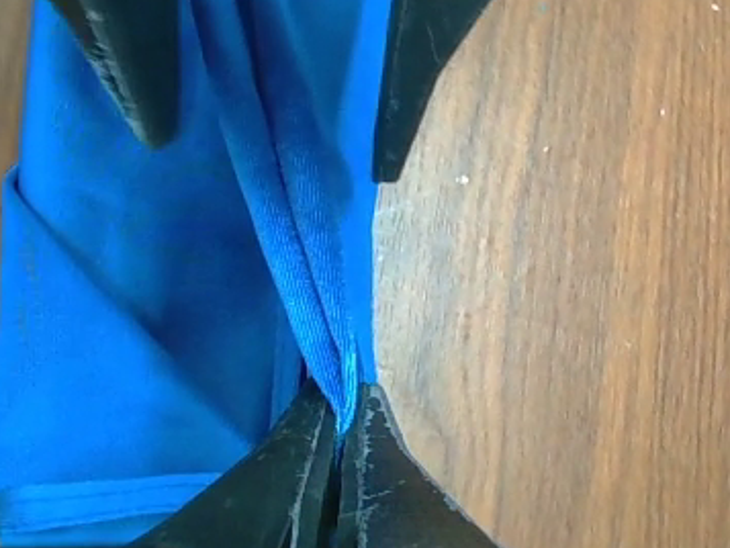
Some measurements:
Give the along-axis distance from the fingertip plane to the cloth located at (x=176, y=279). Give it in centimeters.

4.5 centimeters.

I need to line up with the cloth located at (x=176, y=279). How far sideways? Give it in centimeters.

4.3 centimeters left.

